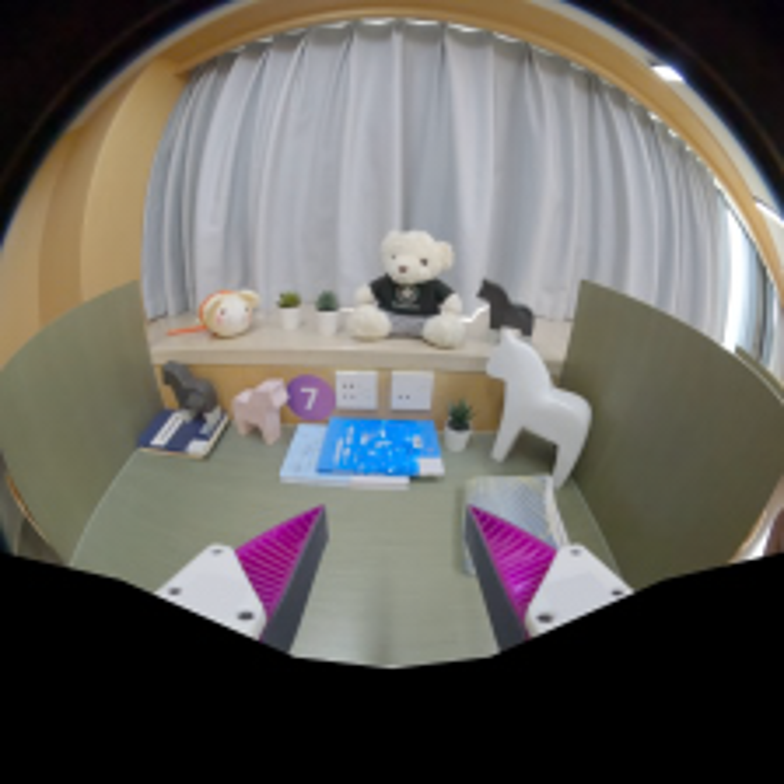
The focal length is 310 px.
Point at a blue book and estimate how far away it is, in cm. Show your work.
Pixel: (386, 446)
Endpoints: (324, 445), (439, 449)
Size in pixels = √((439 - 324)² + (449 - 445)²) = 115 px
True size ≈ 23.6 cm
Distance from the camera = focal length · true size / size in pixels = 310 · 23.6 / 115 = 63.6 cm
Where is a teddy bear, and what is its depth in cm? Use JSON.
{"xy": [411, 299], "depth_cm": 64.5}
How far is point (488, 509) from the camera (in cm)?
48.2
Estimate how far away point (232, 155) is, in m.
0.681
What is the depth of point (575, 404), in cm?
47.9
